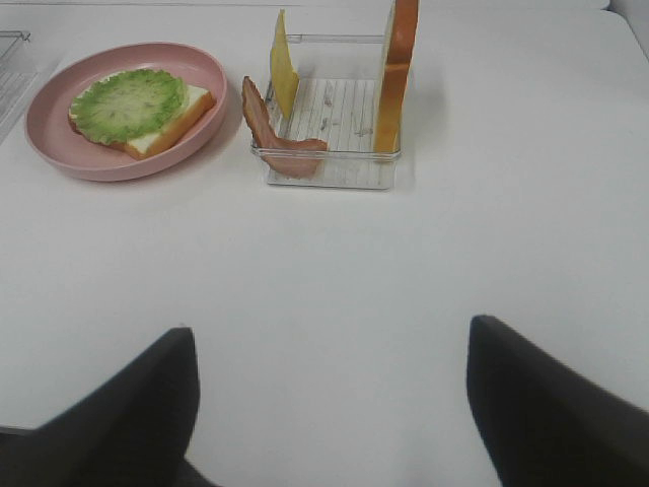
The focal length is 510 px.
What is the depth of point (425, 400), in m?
0.346
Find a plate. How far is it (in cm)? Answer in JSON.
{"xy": [84, 159], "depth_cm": 50.4}
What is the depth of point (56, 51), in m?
0.643
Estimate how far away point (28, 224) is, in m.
0.463
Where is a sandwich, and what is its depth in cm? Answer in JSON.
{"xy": [136, 112], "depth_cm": 51.3}
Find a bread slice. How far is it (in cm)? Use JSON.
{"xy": [402, 20], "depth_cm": 41.5}
